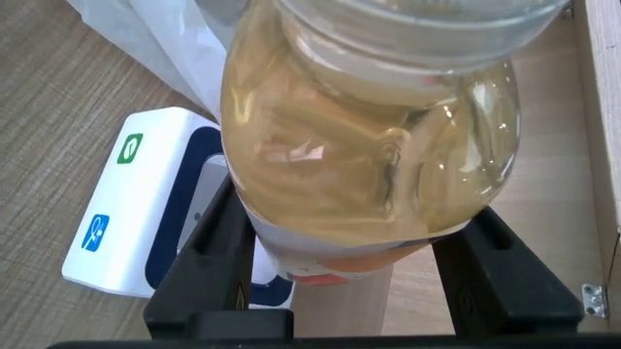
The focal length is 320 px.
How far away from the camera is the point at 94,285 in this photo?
14.0cm

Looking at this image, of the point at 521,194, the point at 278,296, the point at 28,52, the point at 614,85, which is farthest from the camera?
the point at 521,194

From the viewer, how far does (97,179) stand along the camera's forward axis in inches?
6.58

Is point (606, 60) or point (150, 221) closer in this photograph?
point (150, 221)

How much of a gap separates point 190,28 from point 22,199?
0.359 feet

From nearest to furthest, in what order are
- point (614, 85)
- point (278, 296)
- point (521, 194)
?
point (278, 296) < point (614, 85) < point (521, 194)

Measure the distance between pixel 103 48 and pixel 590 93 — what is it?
39.0 centimetres

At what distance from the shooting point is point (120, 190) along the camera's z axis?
0.516 feet

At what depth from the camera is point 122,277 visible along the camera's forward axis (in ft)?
0.45

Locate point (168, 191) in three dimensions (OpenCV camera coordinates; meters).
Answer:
(-0.069, 0.009, 0.154)

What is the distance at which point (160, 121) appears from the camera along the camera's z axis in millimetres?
164

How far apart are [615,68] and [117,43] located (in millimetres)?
370

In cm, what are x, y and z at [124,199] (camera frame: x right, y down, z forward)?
(-9.0, 1.3, 15.4)

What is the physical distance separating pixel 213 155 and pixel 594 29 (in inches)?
14.01

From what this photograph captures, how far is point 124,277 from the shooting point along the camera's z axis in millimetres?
139

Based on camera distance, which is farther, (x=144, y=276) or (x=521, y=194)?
(x=521, y=194)

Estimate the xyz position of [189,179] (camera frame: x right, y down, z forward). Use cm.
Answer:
(-6.1, 0.3, 16.2)

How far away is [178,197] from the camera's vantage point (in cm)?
15.7

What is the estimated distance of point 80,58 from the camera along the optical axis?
159 mm

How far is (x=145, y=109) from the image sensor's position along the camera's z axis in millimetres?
187

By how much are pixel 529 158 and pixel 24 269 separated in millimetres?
457

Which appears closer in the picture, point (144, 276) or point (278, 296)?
point (144, 276)

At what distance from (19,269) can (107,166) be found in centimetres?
6.1
